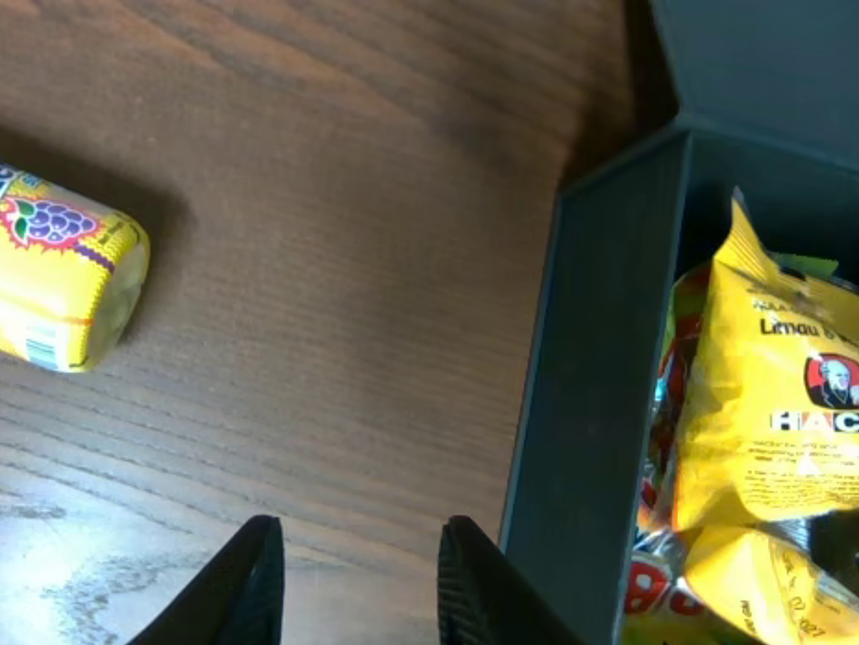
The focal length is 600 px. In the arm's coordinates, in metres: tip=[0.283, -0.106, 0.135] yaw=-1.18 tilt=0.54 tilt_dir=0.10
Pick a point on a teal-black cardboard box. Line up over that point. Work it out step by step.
Teal-black cardboard box: pixel (806, 126)
Where the gripper would land: (291, 441)
Offset right in the picture ≈ 0.154 m
Offset up in the picture ≈ 0.105 m
Picture right, in the arm's axes = (cos(yaw), sin(yaw)) = (cos(-1.18), sin(-1.18)) = (0.381, -0.925)
Picture up, in the arm's axes = (-sin(yaw), cos(yaw)) = (0.925, 0.381)
Move = offset right * picture right + offset up * picture up = 0.154 * (0.381, -0.925) + 0.105 * (0.925, 0.381) = (0.156, -0.102) m
Target = tip + move = (0.283, -0.106) + (0.156, -0.102) = (0.439, -0.208) m
Length of the move = sqrt(0.156^2 + (-0.102)^2) = 0.186 m
Lined up before the move (within 0.02 m)? 0.186 >= 0.02, so no
